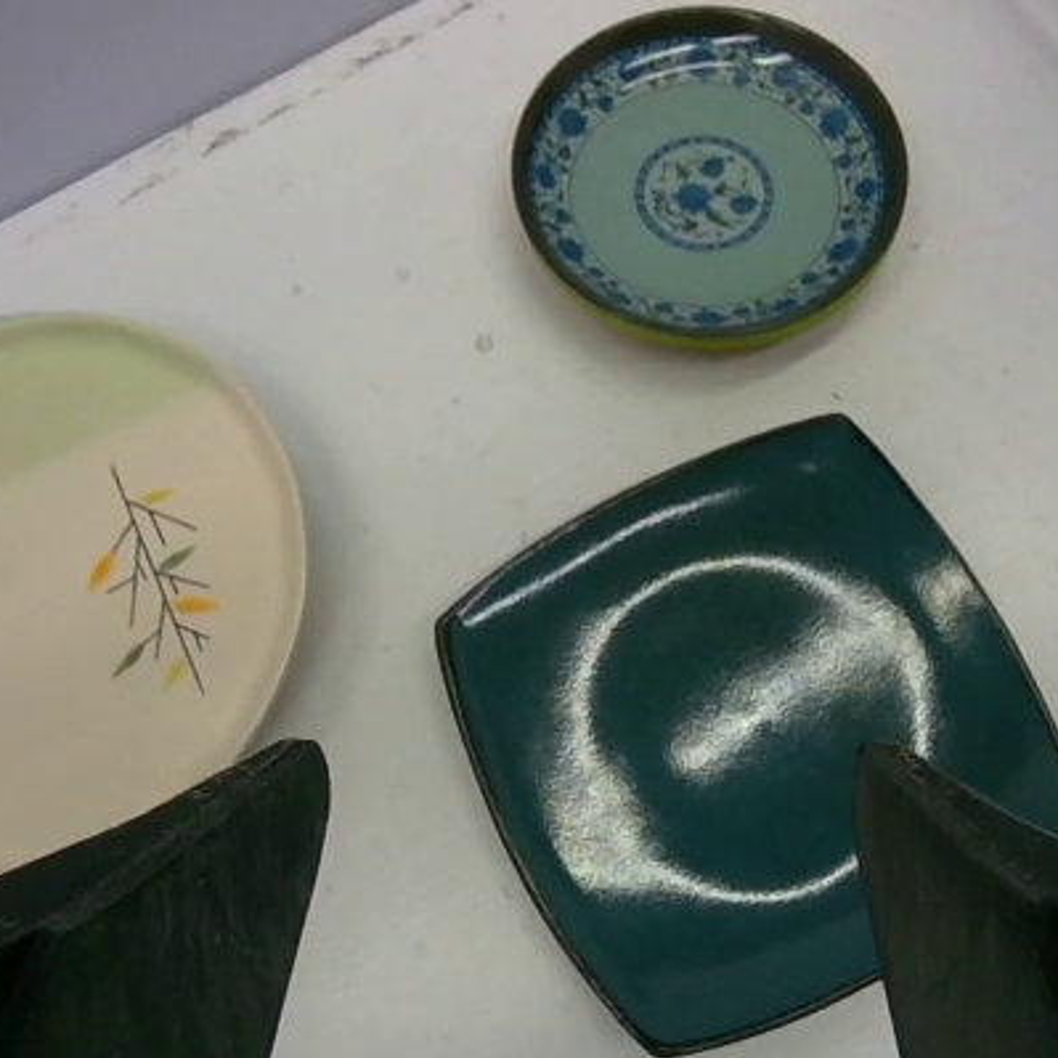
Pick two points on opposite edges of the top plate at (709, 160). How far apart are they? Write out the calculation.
True size ≈ 14.7 cm
Opposite edges: (555, 69), (863, 275)
Apparent size = √((863 − 555)² + (275 − 69)²) = 371 px
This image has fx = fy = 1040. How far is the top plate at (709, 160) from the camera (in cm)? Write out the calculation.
Depth = focal length × true size / apparent size = 1040 × 14.7 / 371 = 41.2 cm
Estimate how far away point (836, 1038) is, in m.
0.349
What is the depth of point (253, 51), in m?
0.426
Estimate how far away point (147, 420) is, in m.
0.392
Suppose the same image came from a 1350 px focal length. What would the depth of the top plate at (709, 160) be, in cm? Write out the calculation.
Depth = focal length × true size / apparent size = 1350 × 14.7 / 371 = 53.5 cm
